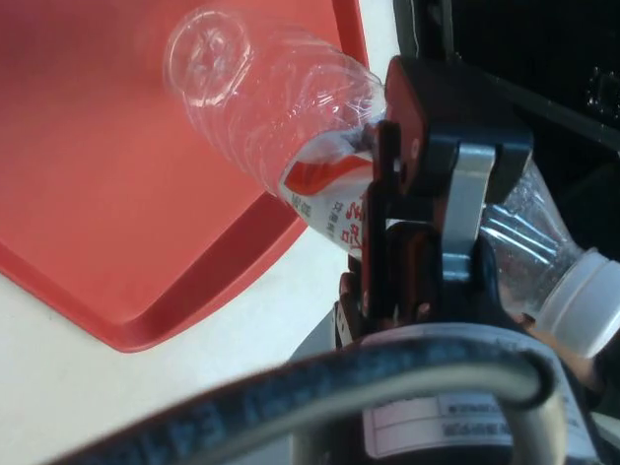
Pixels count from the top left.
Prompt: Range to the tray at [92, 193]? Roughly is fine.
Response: From the lens, the tray at [92, 193] is about 31 centimetres away.

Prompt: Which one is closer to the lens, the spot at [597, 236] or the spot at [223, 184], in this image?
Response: Looking at the spot at [597, 236] and the spot at [223, 184], the camera sits closer to the spot at [223, 184].

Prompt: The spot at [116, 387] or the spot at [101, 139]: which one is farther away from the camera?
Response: Of the pair the spot at [116, 387] and the spot at [101, 139], the one farther out is the spot at [116, 387].

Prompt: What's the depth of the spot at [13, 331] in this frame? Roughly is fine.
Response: The distance from the camera to the spot at [13, 331] comes out to 32 centimetres.

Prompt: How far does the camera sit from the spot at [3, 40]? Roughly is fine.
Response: The picture puts the spot at [3, 40] at a depth of 24 centimetres.

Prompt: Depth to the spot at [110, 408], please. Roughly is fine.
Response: Along the camera's viewing axis, the spot at [110, 408] is 42 centimetres out.

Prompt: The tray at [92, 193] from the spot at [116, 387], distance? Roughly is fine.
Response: Straight-line distance, the tray at [92, 193] to the spot at [116, 387]: 16 centimetres.

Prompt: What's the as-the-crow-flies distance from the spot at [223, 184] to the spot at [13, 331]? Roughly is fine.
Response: The straight-line distance between the spot at [223, 184] and the spot at [13, 331] is 14 centimetres.

